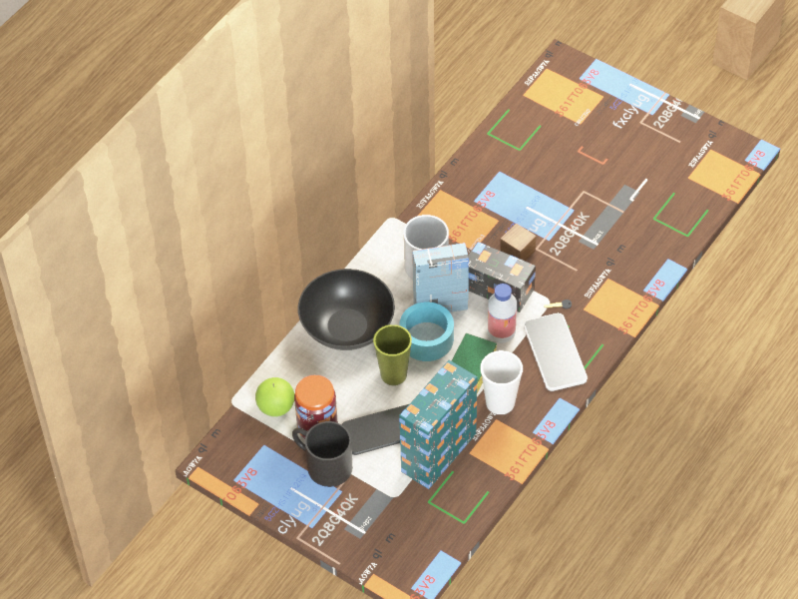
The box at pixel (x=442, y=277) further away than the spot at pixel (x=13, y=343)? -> nope
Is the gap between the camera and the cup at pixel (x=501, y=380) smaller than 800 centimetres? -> yep
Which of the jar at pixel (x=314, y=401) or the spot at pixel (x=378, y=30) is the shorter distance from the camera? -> jar at pixel (x=314, y=401)
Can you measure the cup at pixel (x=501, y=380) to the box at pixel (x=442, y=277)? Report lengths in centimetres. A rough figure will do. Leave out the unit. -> 22
